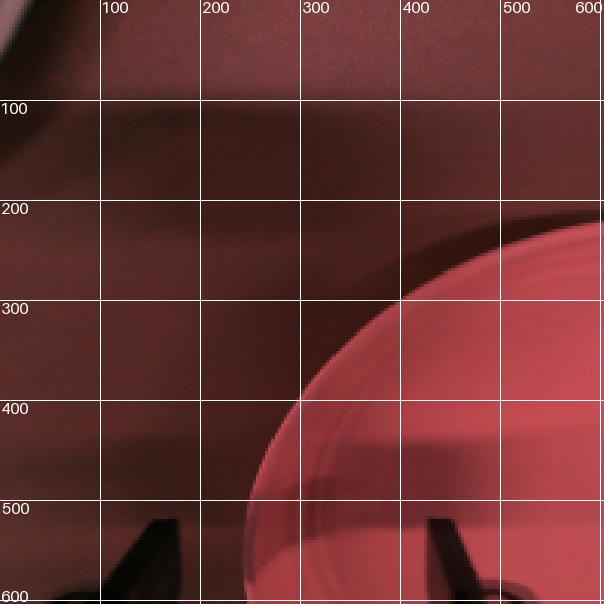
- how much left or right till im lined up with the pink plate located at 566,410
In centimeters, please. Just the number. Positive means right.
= 7.7
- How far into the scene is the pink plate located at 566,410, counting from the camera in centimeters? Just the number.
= 16.3
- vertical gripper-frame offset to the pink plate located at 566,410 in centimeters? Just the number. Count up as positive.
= 3.8
